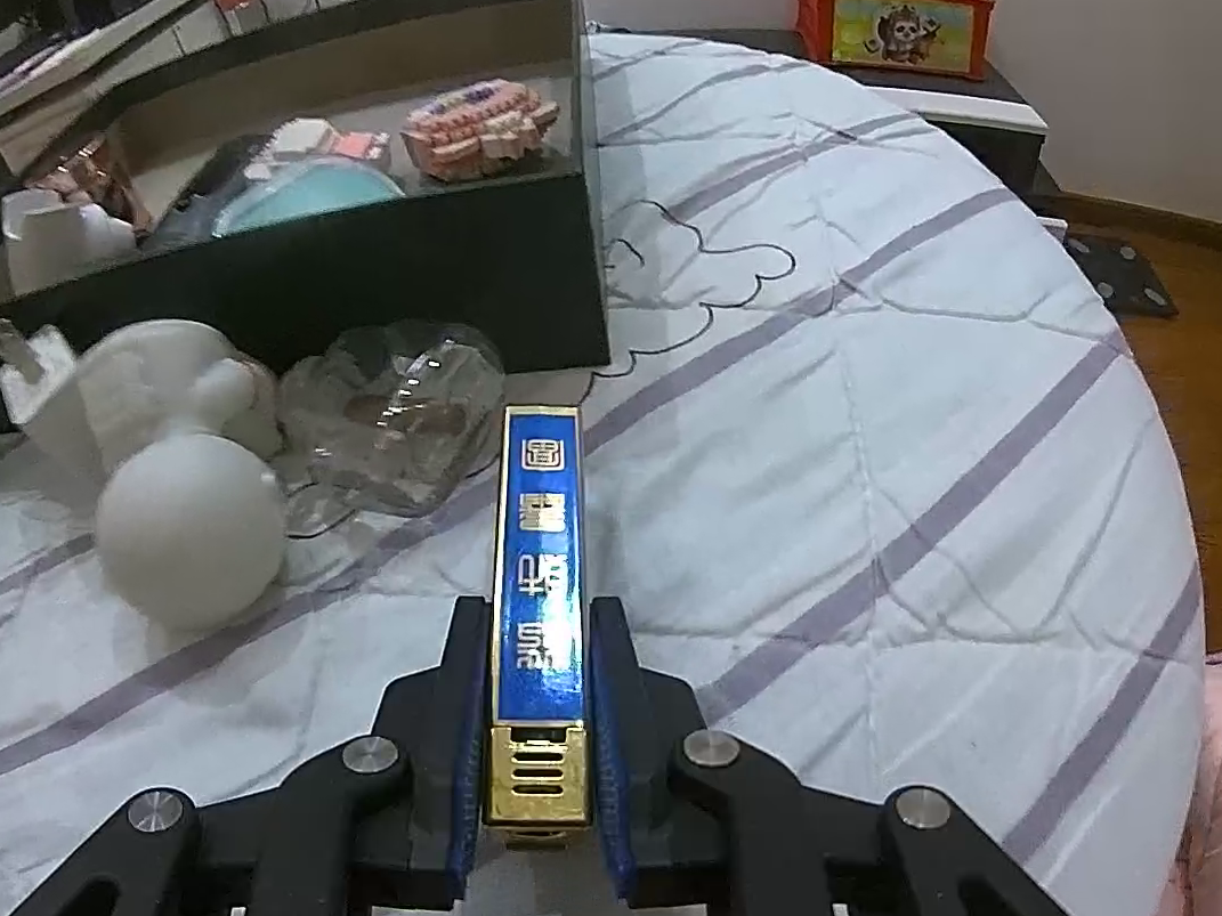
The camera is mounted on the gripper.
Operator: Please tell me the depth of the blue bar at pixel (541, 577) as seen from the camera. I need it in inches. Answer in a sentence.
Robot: The distance from the camera to the blue bar at pixel (541, 577) is 4.3in.
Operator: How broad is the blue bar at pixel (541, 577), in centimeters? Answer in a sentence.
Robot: The true width of the blue bar at pixel (541, 577) is 1.4cm.
